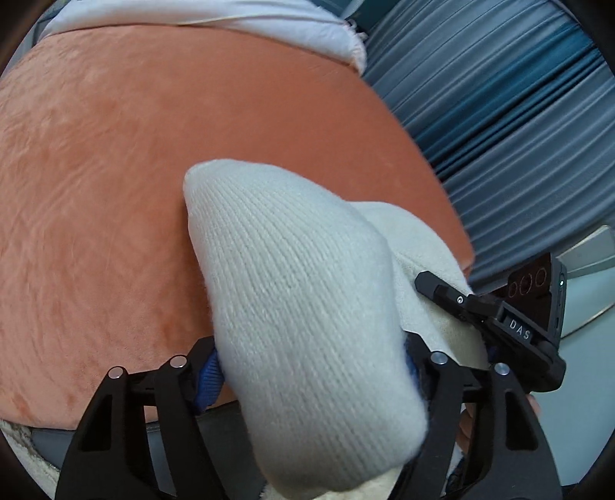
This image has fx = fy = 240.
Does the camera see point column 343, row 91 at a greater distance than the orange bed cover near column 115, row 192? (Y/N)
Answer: Y.
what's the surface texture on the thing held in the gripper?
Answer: It has a ribbed, knitted texture.
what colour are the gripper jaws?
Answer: The gripper jaws are black.
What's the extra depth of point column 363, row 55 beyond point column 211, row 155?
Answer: 29.2 inches.
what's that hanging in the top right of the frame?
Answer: It looks like a pleated curtain.
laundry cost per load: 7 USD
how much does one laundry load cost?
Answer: 7 USD
